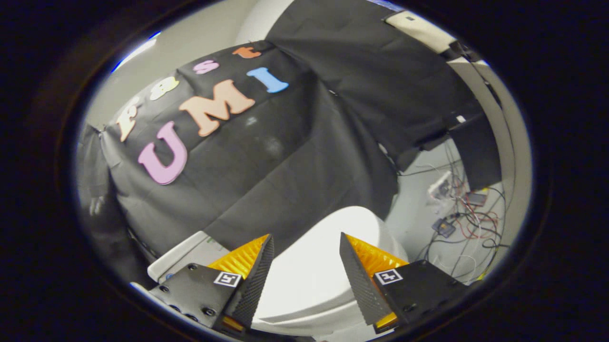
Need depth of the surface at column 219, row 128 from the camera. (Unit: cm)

About 62.2 cm.

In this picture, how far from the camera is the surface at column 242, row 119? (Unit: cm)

Estimated at 66.9 cm.

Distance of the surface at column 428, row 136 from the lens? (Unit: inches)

Somewhere near 27.6 in.

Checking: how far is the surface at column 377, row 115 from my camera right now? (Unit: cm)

I'd say 84.3 cm.

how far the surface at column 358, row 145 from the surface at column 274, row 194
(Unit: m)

About 0.571 m.

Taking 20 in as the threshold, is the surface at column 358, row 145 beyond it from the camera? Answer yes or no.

yes

